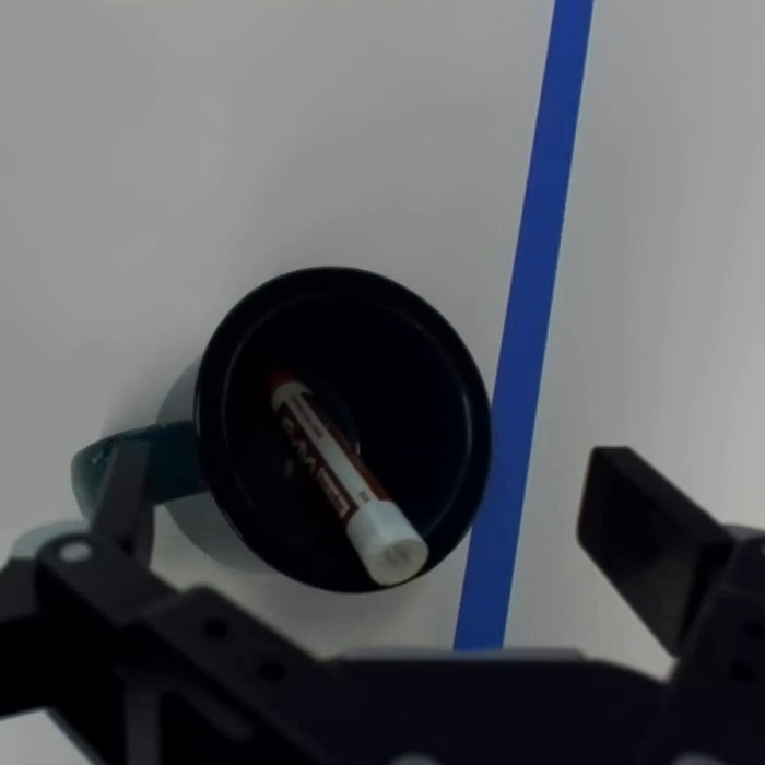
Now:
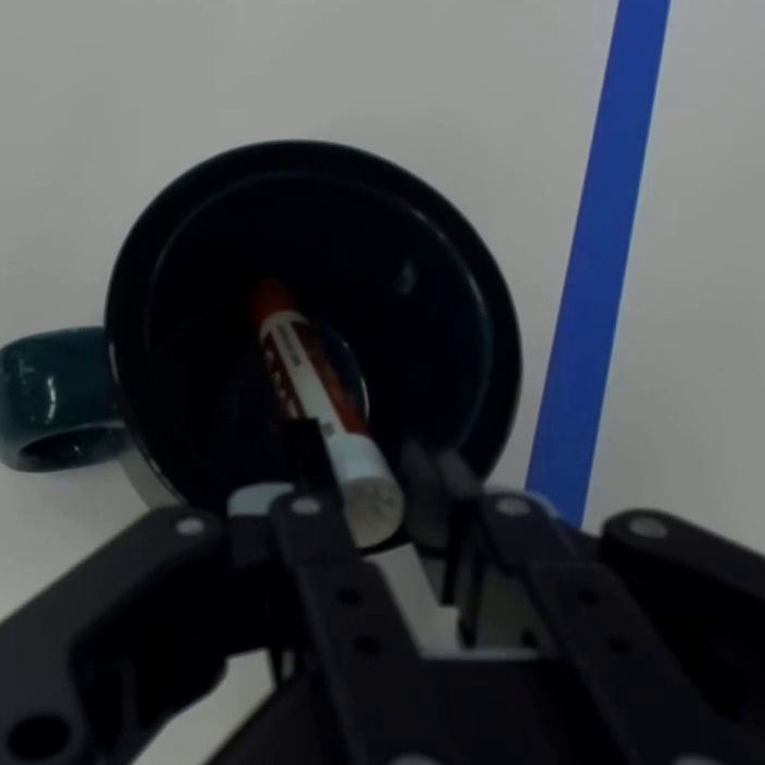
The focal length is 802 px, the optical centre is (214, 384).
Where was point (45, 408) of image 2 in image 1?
[135, 485]
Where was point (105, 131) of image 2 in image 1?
[131, 215]
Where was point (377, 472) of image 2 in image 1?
[410, 533]
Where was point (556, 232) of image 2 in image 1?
[496, 292]
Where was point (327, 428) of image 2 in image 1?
[362, 496]
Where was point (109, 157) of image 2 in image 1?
[136, 239]
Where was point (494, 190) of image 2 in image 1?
[447, 258]
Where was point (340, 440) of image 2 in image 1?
[374, 506]
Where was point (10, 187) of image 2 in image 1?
[54, 268]
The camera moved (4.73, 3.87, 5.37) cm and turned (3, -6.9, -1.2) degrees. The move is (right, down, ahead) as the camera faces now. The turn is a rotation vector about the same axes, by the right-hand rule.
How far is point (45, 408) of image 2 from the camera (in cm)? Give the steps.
Match in image 1: (135, 485)
Lens distortion: small
With the camera's turn undone = (135, 485) rotated by (-3, 6.9, 1.2) degrees = (229, 527)
Disparity in x = 229 - 45 = 184 px
Pixels from centre = 229 - 214 = 15 px
Depth = (focal length * move right - pixels from centre * move ahead) / disparity = (802 * 4.73 - 15 * 5.37) / 184 = (3793.46 - 80.55) / 184 = 3712.91 / 184 = 20.2 cm
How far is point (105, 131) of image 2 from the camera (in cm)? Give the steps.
Match in image 1: (131, 215)
Lens distortion: small
With the camera's turn undone = (131, 215) rotated by (-3, 6.9, 1.2) degrees = (231, 259)
Disparity in y = 259 - 131 = 128 px
Pixels from centre = 259 - 384 = -125 px
Depth = (focal length * move down - pixels from centre * move ahead) / disparity = (802 * 3.87 - (-125) * 5.37) / 128 = (3103.74 - (-671.25)) / 128 = 3774.99 / 128 = 29.5 cm
